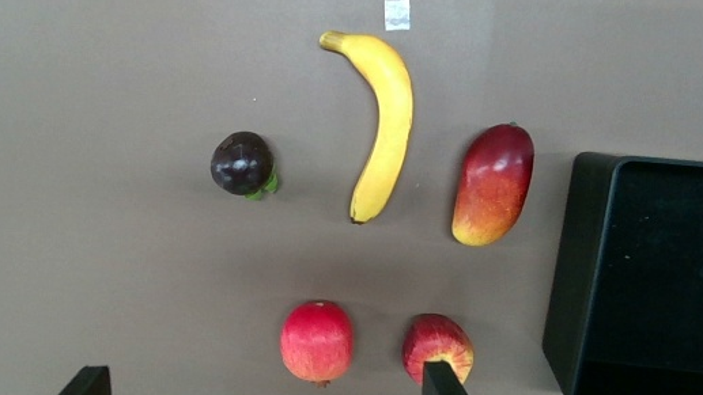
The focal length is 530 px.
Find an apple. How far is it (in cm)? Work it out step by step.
Position in the image: (433, 337)
Endpoints: (403, 348), (472, 348)
Size in pixels = 472 - 403 = 69 px
Actual size ≈ 6.7 cm
Distance = focal length * actual size / size in pixels = 530 * 6.7 / 69 = 51.5 cm
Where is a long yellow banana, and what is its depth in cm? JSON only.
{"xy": [373, 56], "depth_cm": 48.8}
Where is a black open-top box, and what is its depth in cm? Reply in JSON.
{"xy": [639, 333], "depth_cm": 55.0}
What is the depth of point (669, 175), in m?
0.515
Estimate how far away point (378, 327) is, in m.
0.572
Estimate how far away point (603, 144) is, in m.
0.516
